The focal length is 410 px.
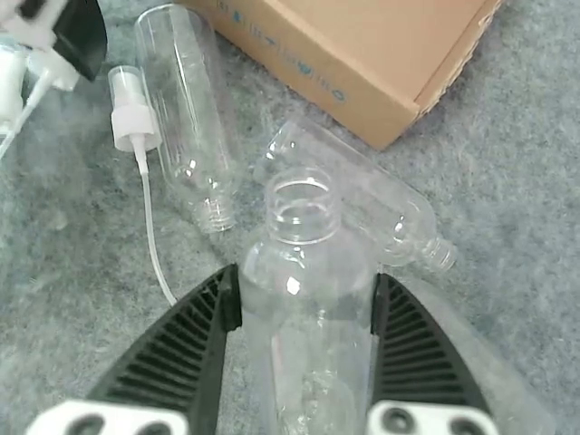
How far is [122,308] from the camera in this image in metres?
0.209

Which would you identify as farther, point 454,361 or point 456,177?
point 456,177

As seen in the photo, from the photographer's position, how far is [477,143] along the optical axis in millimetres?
258

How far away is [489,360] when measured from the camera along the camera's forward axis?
230mm

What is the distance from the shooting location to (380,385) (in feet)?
0.292

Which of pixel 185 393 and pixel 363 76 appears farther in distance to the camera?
pixel 363 76

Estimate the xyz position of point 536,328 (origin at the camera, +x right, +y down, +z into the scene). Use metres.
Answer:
(0.138, 0.064, 0.238)

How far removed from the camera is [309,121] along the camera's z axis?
0.244 metres

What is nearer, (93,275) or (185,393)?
(185,393)

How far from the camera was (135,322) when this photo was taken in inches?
8.21

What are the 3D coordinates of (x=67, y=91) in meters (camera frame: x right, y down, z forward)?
(-0.128, -0.070, 0.227)

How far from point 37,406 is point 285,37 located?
0.216m

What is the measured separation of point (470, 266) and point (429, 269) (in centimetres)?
2.6

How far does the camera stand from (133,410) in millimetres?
77

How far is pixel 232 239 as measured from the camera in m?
0.224

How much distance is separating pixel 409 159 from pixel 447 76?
0.057m

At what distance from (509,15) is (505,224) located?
148 millimetres
